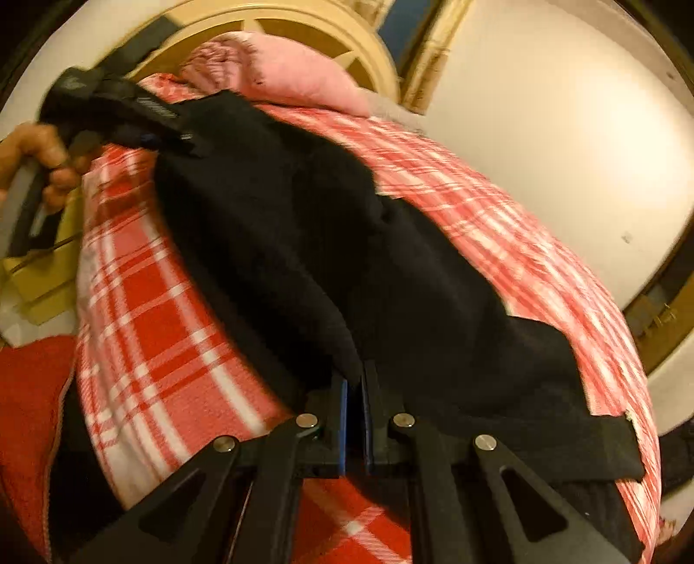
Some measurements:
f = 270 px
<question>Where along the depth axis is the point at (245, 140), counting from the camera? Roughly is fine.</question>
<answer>22 centimeters.</answer>
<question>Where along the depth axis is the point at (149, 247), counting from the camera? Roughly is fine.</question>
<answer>16 centimeters.</answer>
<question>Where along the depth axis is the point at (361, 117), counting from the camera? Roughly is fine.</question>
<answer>84 centimeters.</answer>
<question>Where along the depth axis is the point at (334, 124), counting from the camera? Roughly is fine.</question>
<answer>59 centimeters.</answer>
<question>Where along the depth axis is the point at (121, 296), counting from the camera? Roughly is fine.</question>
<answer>13 centimeters.</answer>
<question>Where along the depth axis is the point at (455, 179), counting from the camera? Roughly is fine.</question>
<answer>64 centimeters.</answer>
